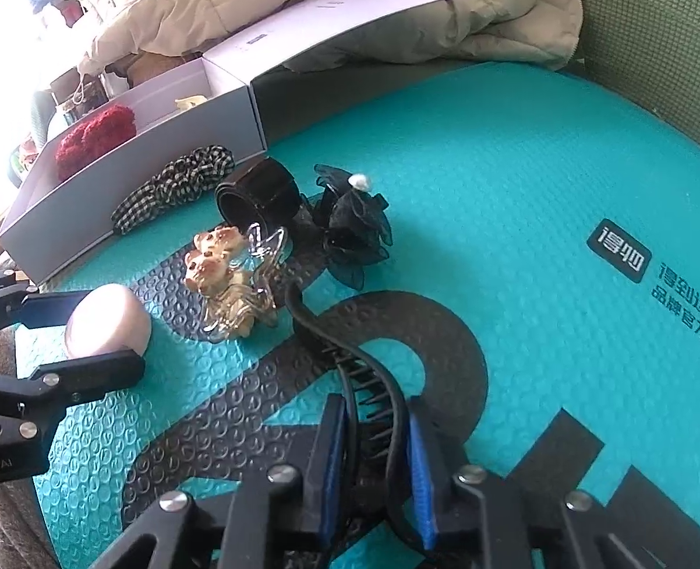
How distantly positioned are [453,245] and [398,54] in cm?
32.4

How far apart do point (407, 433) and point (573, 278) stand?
116 millimetres

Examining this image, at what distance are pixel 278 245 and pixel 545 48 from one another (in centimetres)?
42.7

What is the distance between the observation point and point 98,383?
0.393ft

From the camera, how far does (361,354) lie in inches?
5.00

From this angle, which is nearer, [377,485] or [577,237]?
[377,485]

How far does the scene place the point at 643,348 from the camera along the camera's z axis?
12.4 cm

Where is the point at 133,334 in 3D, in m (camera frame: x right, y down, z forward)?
(-0.102, 0.022, 0.144)

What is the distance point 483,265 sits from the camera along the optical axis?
6.49 inches

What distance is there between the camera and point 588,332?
13.5cm

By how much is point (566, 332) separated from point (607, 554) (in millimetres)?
109

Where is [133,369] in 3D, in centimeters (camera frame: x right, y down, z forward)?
(-9.9, 3.6, 13.7)

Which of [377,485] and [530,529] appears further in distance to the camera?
[377,485]

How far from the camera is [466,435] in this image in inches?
4.63

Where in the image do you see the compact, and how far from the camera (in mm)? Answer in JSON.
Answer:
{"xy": [108, 322], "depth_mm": 138}

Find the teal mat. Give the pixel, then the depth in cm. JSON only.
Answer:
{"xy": [551, 199], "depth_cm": 19.1}

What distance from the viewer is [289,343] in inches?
5.98

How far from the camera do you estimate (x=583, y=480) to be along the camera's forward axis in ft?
0.318

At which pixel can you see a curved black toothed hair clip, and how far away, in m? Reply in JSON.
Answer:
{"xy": [353, 368], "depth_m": 0.132}

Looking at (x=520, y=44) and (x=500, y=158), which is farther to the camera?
(x=520, y=44)
